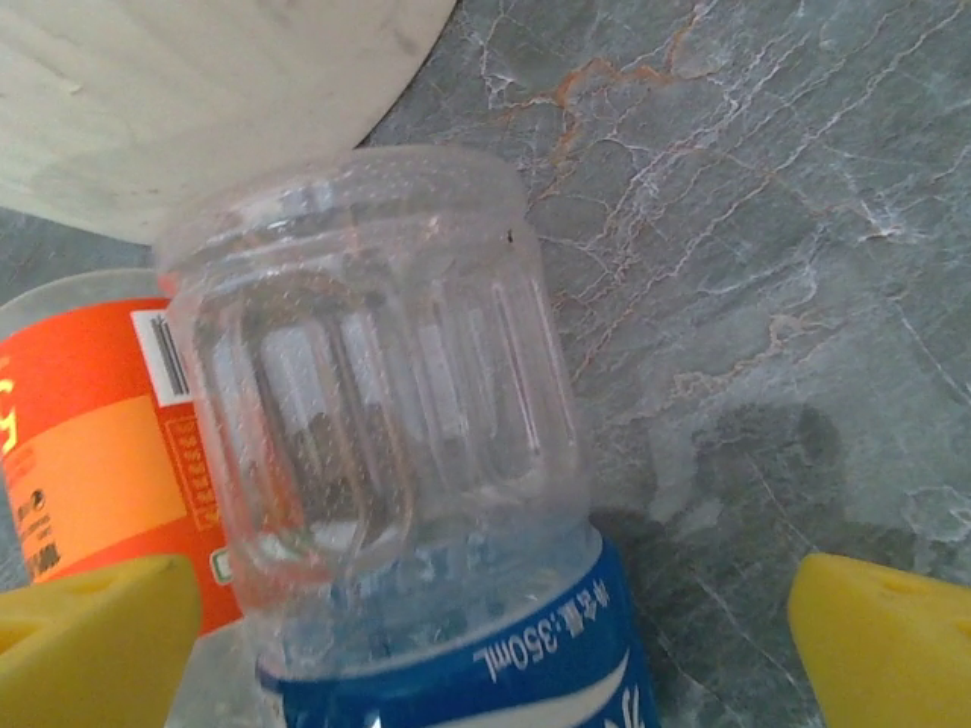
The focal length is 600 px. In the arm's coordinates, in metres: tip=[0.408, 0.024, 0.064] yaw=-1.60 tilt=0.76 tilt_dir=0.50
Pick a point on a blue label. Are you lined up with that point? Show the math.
Blue label: at (568, 666)
Going straight down, the gripper lands at: (494, 582)
Offset right in the picture ≈ 0.012 m
Offset up in the picture ≈ -0.012 m
Picture right, in the arm's axes = (cos(yaw), sin(yaw)) = (cos(-1.60), sin(-1.60)) = (-0.029, -1.000)
Picture up, in the arm's axes = (-sin(yaw), cos(yaw)) = (1.000, -0.029)
Move = offset right * picture right + offset up * picture up = 0.012 * (-0.029, -1.000) + (-0.012) * (1.000, -0.029) = (-0.012, -0.012) m
New position = tip + move = (0.408, 0.024) + (-0.012, -0.012) = (0.396, 0.012) m
Distance to move = sqrt((-0.012)^2 + (-0.012)^2) = 0.017 m
Lined up (within 0.02 m)? 0.017 < 0.02, so yes
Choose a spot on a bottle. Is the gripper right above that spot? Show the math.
Bottle: at (88, 413)
Going straight down, the gripper lands at: (494, 582)
Offset right in the picture ≈ -0.087 m
Offset up in the picture ≈ 0.028 m
Picture right, in the arm's axes = (cos(yaw), sin(yaw)) = (cos(-1.60), sin(-1.60)) = (-0.029, -1.000)
Picture up, in the arm's axes = (-sin(yaw), cos(yaw)) = (1.000, -0.029)
Move = offset right * picture right + offset up * picture up = -0.087 * (-0.029, -1.000) + 0.028 * (1.000, -0.029) = (0.031, 0.086) m
New position = tip + move = (0.408, 0.024) + (0.031, 0.086) = (0.439, 0.110) m
Distance to move = sqrt(0.031^2 + 0.086^2) = 0.091 m
Lined up (within 0.02 m)? 0.091 >= 0.02, so no
